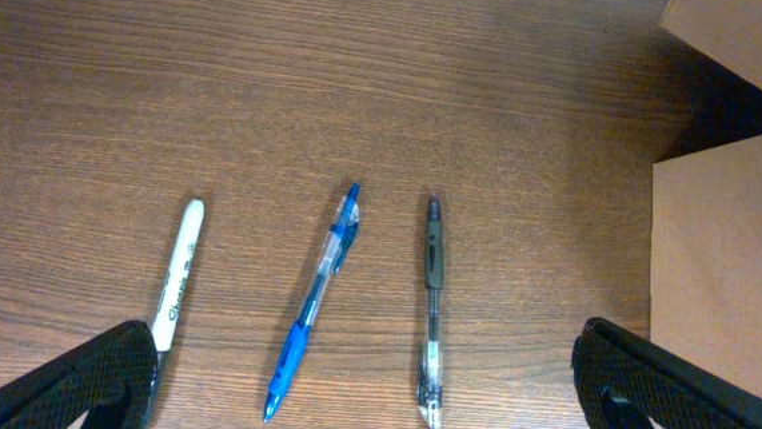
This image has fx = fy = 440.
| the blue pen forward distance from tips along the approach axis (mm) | 154 |
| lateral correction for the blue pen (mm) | 15 to the left |
